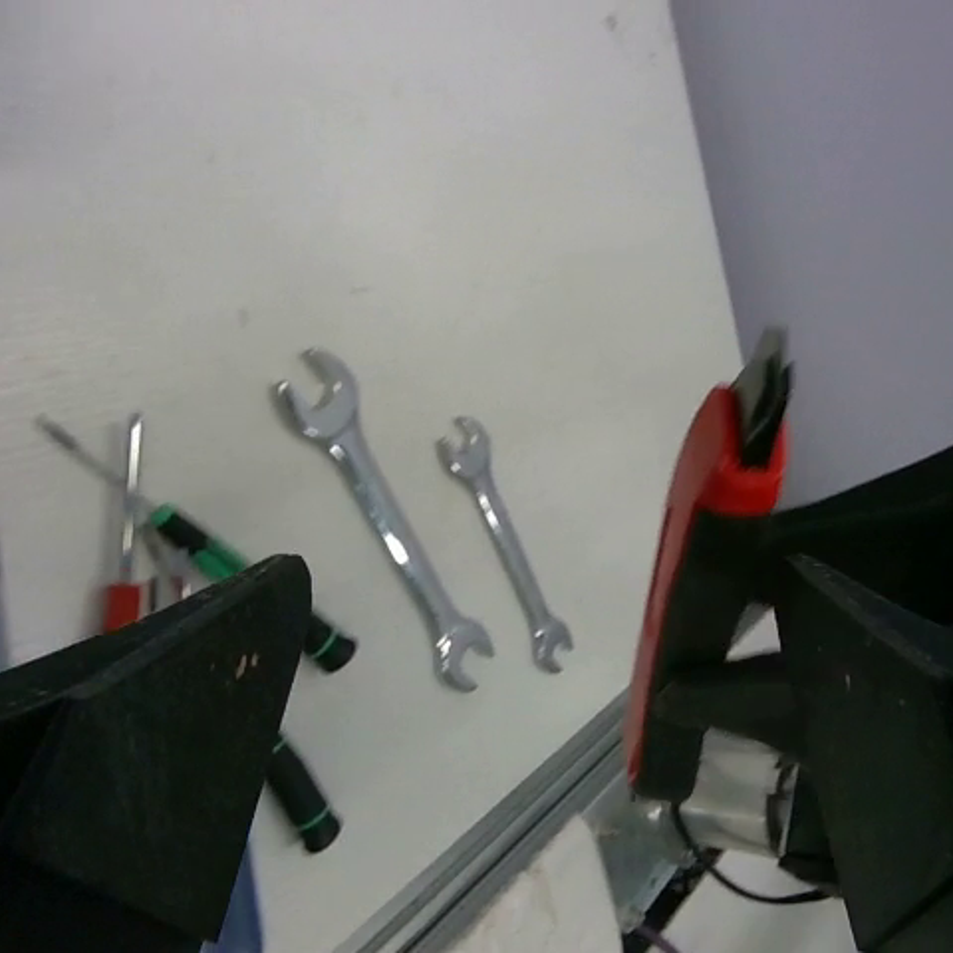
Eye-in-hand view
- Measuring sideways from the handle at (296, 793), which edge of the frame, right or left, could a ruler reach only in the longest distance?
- right
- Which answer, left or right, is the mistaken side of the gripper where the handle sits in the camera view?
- right
